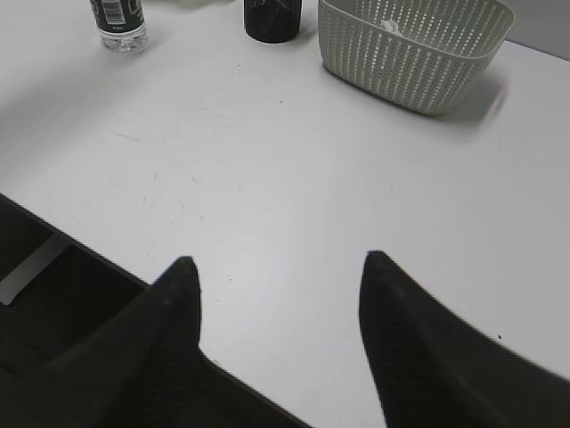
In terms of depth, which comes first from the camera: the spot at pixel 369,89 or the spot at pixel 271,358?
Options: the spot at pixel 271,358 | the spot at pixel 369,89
the spot at pixel 271,358
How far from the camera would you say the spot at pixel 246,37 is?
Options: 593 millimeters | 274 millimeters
593 millimeters
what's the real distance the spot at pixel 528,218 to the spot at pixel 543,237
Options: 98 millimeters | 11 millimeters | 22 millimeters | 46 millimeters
22 millimeters
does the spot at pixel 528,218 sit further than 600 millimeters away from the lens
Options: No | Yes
No
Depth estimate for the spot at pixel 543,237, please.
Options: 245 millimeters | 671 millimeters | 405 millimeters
405 millimeters
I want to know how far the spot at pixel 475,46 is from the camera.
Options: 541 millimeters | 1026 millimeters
541 millimeters
